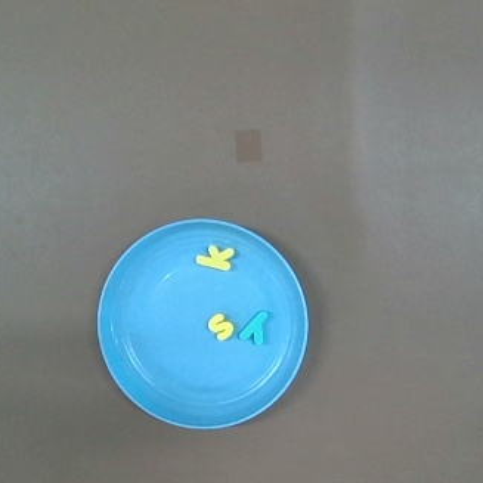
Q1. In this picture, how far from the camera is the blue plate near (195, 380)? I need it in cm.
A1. I'd say 56.1 cm.

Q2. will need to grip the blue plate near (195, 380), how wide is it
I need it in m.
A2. Around 0.198 m across.

